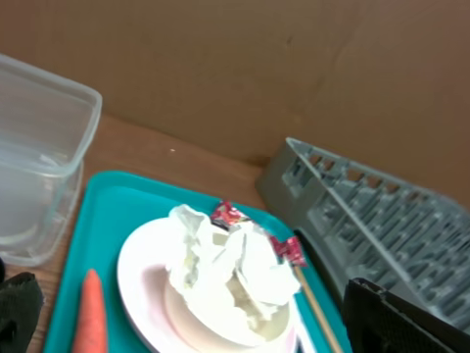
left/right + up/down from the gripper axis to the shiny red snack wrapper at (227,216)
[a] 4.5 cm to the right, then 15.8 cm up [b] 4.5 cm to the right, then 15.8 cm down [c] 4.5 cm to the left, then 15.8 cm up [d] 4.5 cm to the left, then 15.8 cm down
b
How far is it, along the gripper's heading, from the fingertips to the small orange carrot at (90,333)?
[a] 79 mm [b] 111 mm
a
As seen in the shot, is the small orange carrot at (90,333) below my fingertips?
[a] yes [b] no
a
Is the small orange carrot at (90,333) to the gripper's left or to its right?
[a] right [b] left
b
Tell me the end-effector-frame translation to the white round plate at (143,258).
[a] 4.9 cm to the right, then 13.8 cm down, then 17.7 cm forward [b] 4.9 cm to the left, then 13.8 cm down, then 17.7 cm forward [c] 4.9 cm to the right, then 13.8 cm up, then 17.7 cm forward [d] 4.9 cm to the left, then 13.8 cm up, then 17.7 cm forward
b
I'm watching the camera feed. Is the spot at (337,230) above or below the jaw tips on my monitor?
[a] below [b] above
b
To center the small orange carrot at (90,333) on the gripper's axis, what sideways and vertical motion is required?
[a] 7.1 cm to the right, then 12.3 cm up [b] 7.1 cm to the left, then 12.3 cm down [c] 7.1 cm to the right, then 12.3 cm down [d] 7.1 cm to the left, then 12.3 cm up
b
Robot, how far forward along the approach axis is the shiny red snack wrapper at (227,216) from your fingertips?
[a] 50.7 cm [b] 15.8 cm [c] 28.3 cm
c
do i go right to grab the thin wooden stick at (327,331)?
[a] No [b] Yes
b
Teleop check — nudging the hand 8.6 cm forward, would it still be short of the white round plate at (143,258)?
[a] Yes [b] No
a
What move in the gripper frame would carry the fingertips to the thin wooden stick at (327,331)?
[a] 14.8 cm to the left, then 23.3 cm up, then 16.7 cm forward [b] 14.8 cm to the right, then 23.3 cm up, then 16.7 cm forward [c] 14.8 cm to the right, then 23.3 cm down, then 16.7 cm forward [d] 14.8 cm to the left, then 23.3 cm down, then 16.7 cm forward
c
